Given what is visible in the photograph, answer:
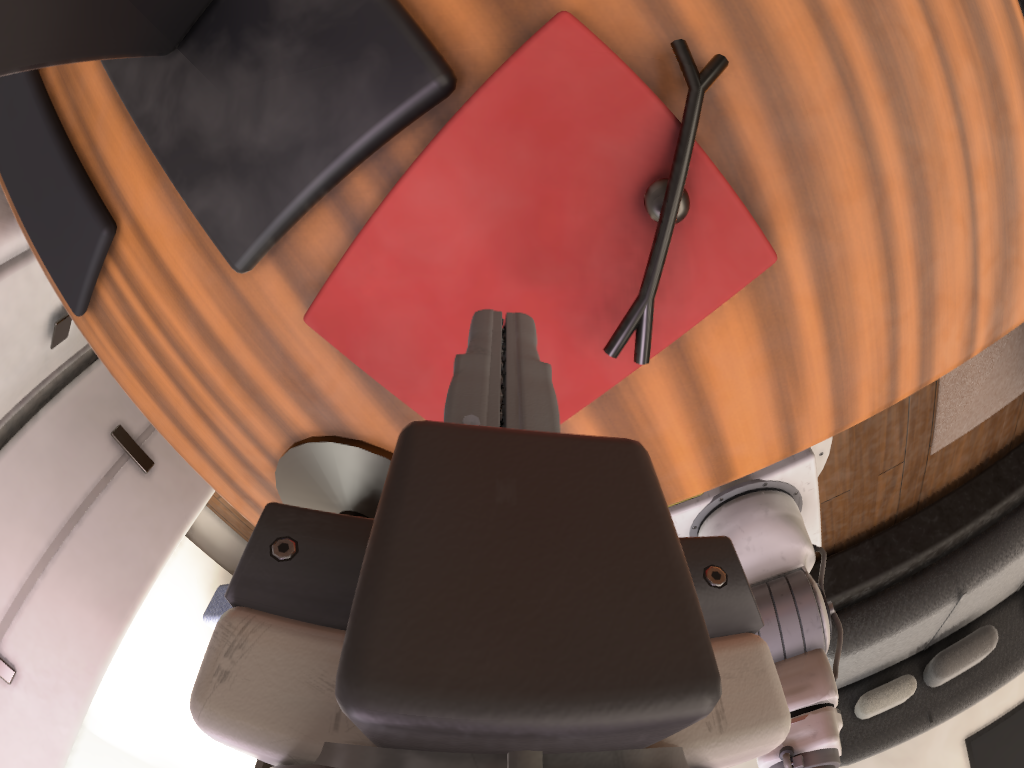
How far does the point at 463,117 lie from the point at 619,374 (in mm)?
154

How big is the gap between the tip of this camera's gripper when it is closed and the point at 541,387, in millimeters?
54

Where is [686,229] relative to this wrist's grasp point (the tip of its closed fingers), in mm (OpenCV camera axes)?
(86, -52, 15)

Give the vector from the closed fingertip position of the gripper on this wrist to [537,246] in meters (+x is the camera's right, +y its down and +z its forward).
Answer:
(0.016, -0.044, 0.029)

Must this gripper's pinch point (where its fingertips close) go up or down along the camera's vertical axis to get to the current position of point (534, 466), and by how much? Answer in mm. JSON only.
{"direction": "down", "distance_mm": 30}

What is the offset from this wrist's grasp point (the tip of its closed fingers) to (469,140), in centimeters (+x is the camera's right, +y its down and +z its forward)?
(-1.5, -8.9, 0.4)

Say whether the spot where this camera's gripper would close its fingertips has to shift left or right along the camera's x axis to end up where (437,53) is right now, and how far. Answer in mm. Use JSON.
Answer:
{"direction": "left", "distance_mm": 30}

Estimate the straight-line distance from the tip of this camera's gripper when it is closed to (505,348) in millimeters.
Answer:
28

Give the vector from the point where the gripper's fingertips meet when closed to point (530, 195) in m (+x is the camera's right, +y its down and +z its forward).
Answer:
(0.012, -0.065, 0.016)

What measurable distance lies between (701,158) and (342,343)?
0.216 m

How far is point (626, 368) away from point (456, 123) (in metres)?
0.152

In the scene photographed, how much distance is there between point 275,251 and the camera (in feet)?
0.763

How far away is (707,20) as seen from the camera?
13.8 cm

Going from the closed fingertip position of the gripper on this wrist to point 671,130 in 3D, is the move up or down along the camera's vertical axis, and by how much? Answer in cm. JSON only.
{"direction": "up", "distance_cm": 9.1}

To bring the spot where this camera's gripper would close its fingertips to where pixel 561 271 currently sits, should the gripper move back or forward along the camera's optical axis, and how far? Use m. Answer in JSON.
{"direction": "forward", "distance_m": 0.035}

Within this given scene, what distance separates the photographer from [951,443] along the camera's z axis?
3.665 ft

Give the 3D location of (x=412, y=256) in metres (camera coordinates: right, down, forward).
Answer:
(-0.050, -0.064, 0.206)

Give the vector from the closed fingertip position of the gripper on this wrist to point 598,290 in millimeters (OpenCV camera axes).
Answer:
(47, -25, 38)

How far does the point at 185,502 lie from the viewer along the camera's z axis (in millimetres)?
850

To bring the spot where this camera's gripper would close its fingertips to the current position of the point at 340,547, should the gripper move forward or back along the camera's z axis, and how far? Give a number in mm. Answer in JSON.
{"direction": "back", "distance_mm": 111}
